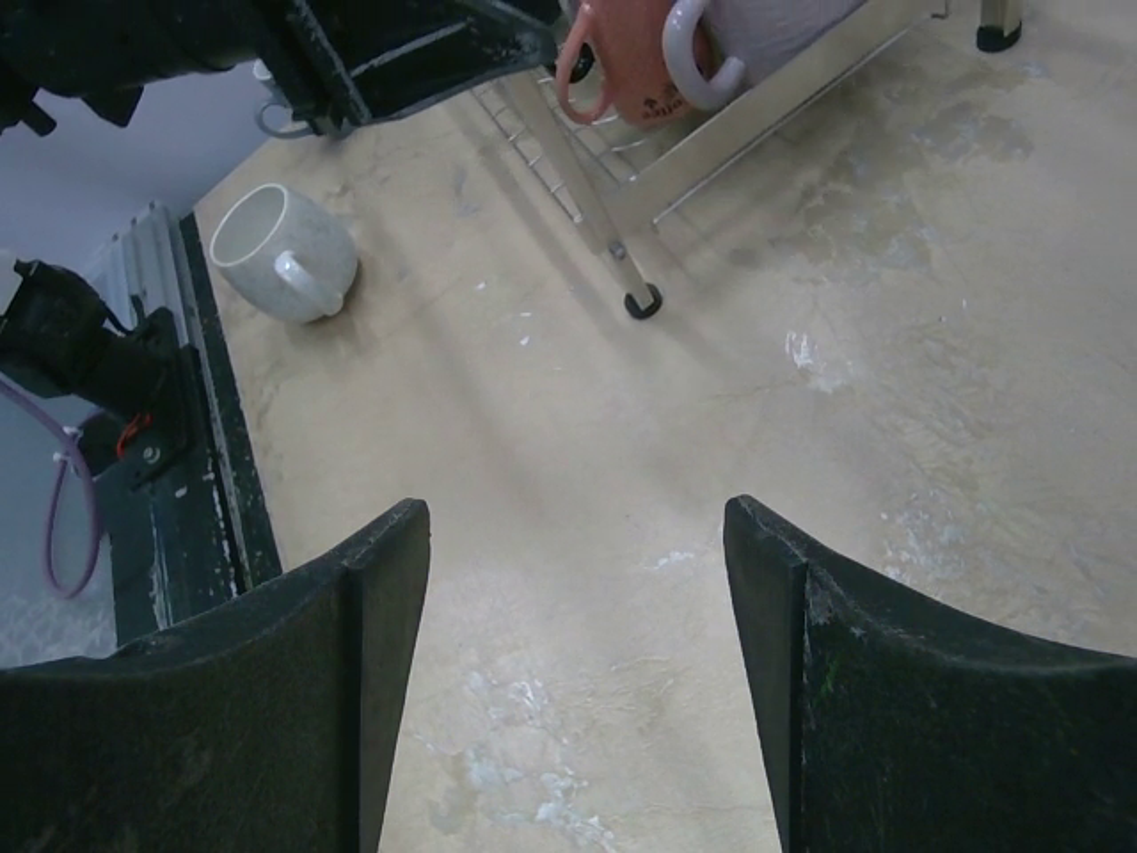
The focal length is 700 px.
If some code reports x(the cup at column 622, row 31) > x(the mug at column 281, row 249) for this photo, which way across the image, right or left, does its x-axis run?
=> right
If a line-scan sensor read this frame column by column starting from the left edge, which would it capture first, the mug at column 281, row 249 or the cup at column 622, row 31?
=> the mug
